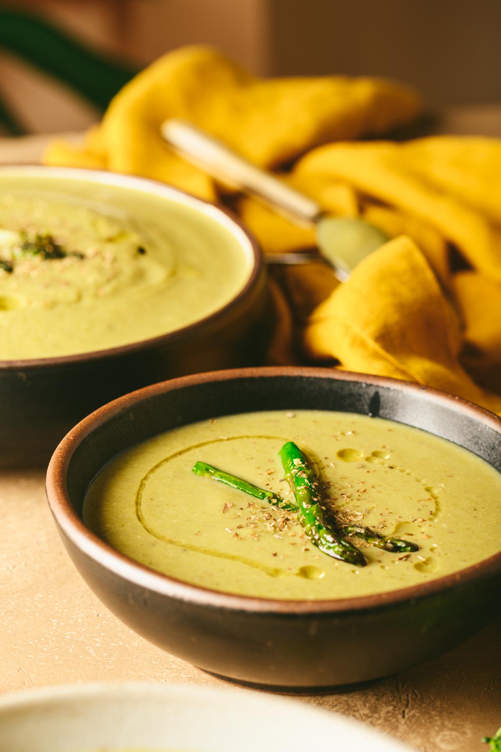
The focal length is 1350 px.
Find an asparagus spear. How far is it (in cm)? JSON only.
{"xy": [291, 507], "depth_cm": 43.8}
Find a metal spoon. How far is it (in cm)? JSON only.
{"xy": [280, 198], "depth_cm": 64.3}
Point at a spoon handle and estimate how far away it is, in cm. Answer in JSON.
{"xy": [238, 170], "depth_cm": 65.7}
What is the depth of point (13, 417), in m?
0.484
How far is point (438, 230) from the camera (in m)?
0.632
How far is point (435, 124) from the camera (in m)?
0.781
